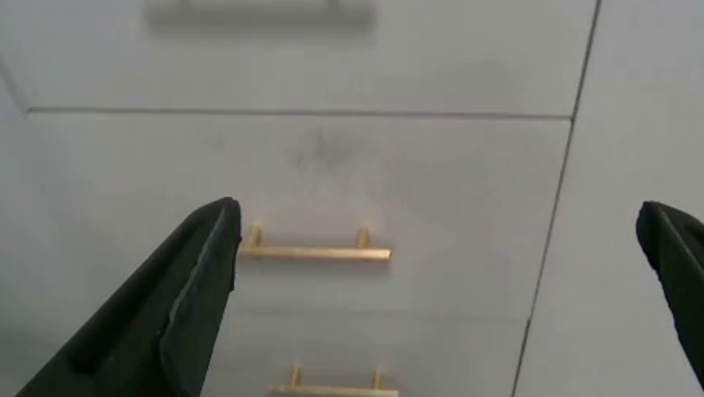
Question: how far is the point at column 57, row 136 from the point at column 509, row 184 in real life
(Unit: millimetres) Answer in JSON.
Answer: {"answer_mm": 375}

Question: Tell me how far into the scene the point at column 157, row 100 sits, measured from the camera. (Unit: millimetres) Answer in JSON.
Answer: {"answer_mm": 421}

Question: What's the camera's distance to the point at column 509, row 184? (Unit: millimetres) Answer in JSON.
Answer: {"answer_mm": 443}

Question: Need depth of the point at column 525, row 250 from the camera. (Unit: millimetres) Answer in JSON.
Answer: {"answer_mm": 496}

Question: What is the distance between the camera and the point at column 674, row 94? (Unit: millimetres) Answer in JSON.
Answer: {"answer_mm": 373}

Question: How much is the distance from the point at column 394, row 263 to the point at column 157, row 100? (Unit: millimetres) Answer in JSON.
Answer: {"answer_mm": 257}

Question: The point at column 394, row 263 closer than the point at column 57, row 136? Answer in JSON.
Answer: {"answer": false}

